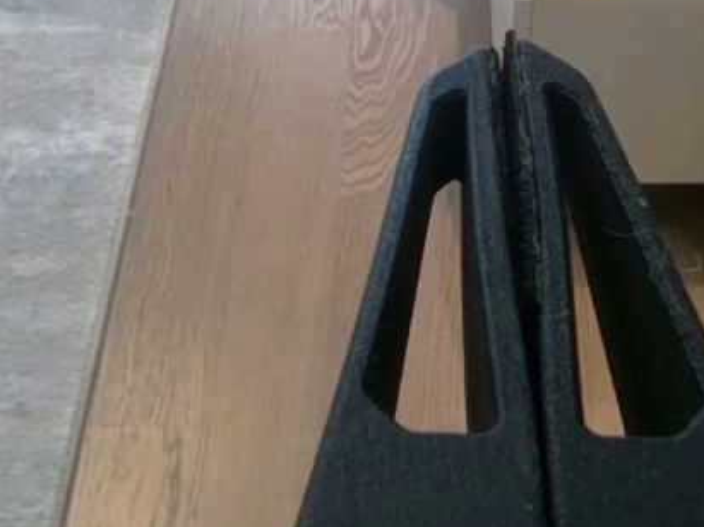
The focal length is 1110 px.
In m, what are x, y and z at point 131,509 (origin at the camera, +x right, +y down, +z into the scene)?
(-0.233, 0.252, 1.214)

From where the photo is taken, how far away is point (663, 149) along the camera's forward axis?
4.079 feet

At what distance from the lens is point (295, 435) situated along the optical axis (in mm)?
1253

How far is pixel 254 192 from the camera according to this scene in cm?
144.0

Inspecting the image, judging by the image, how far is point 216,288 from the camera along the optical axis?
136.1cm

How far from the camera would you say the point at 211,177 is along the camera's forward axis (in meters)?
1.46

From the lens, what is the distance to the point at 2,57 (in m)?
1.60

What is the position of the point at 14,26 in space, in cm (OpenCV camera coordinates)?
(-50.2, -35.5, 162.8)

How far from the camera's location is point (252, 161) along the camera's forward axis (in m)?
1.47

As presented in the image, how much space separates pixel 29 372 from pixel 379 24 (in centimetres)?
69.3

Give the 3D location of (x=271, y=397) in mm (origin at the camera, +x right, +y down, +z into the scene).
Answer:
(-92, 145, 1275)

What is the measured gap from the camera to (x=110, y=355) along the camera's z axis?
1.32m

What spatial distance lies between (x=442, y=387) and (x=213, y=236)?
0.34m

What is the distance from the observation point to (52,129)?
1.51 m
